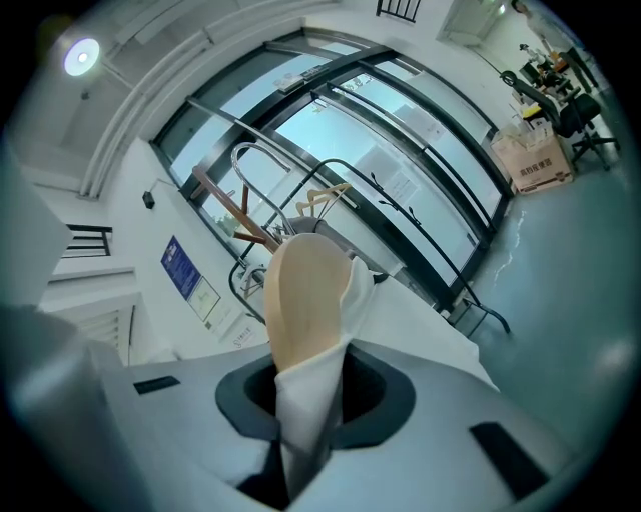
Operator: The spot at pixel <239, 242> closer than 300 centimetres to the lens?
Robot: yes
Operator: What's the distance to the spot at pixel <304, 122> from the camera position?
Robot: 115.2 centimetres
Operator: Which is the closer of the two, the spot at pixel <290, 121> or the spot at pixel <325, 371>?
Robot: the spot at pixel <325, 371>
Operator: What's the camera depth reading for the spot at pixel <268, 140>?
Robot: 107.5 centimetres
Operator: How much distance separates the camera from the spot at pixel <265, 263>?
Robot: 119.6 centimetres
